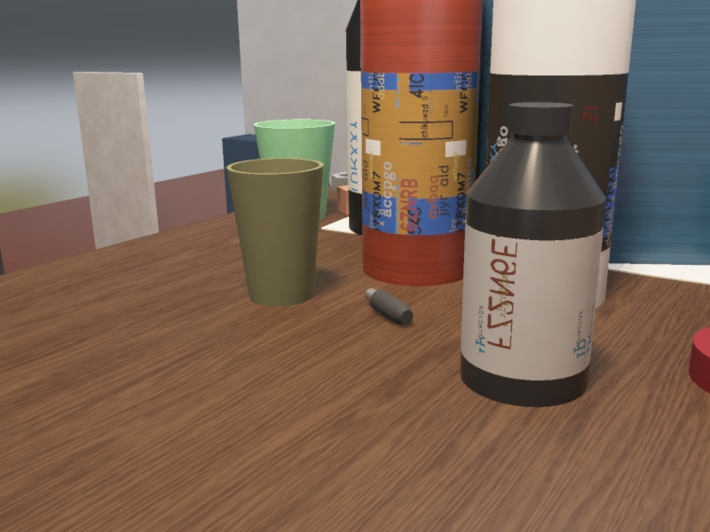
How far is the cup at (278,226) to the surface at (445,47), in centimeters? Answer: 16.7
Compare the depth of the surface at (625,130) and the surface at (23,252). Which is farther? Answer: surface at (23,252)
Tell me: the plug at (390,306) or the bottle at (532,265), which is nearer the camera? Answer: bottle
